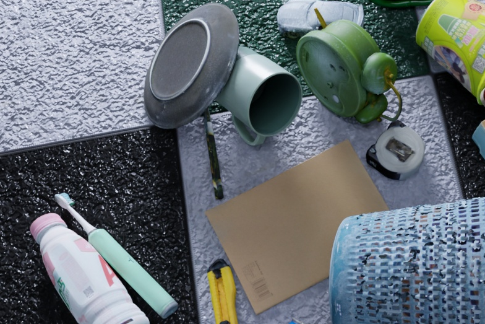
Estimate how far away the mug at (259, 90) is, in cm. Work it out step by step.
Opposite edges: (281, 66), (244, 141)
True size: about 10.6 cm
Size in pixels = sqrt((281 - 244)^2 + (141 - 66)^2) = 84 px
Focal length: about 570 px
Distance = focal length * true size / size in pixels = 570 * 10.6 / 84 = 71.9 cm
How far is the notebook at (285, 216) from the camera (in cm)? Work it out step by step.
Opposite edges: (231, 265), (378, 190)
True size: about 21.0 cm
Size in pixels = sqrt((378 - 231)^2 + (265 - 190)^2) = 165 px
Distance = focal length * true size / size in pixels = 570 * 21.0 / 165 = 72.5 cm
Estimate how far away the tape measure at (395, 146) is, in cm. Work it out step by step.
Opposite edges: (413, 130), (382, 174)
True size: about 6.9 cm
Size in pixels = sqrt((413 - 382)^2 + (174 - 130)^2) = 54 px
Distance = focal length * true size / size in pixels = 570 * 6.9 / 54 = 72.8 cm
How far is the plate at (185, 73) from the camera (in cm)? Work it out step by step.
Opposite edges: (225, 5), (156, 126)
True size: about 17.8 cm
Size in pixels = sqrt((225 - 156)^2 + (126 - 5)^2) = 139 px
Distance = focal length * true size / size in pixels = 570 * 17.8 / 139 = 73.0 cm
